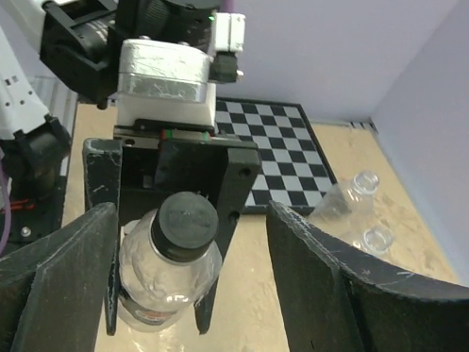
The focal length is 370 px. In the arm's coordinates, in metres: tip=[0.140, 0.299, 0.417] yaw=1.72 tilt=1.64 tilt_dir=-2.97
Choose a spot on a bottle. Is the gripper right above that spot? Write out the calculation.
Bottle: at (170, 258)
Spot straight below the gripper: (175, 252)
Gap right in the image ≈ -0.002 m
Gap up in the image ≈ 0.000 m
Image right, in the arm's axes = (cos(yaw), sin(yaw)) = (cos(1.72), sin(1.72)) = (-0.149, 0.989)
Image up, in the arm's axes = (-sin(yaw), cos(yaw)) = (-0.989, -0.149)
Move = gap right × image right + gap up × image up = -0.002 × (-0.149, 0.989) + 0.000 × (-0.989, -0.149) = (0.000, -0.002) m
New position = tip + move = (0.140, 0.299) + (0.000, -0.002) = (0.140, 0.297) m
Length of the move = √(0.000² + (-0.002)²) = 0.002 m
Lined up (within 0.02 m)? 0.002 < 0.02, so yes
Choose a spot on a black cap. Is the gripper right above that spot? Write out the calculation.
Black cap: at (187, 221)
Spot straight below the gripper: (175, 252)
Gap right in the image ≈ 0.002 m
Gap up in the image ≈ 0.010 m
Image right, in the arm's axes = (cos(yaw), sin(yaw)) = (cos(1.72), sin(1.72)) = (-0.149, 0.989)
Image up, in the arm's axes = (-sin(yaw), cos(yaw)) = (-0.989, -0.149)
Move = gap right × image right + gap up × image up = 0.002 × (-0.149, 0.989) + 0.010 × (-0.989, -0.149) = (-0.010, 0.000) m
New position = tip + move = (0.140, 0.299) + (-0.010, 0.000) = (0.130, 0.299) m
Length of the move = √((-0.010)² + 0.000²) = 0.010 m
Lined up (within 0.02 m)? 0.010 < 0.02, so yes
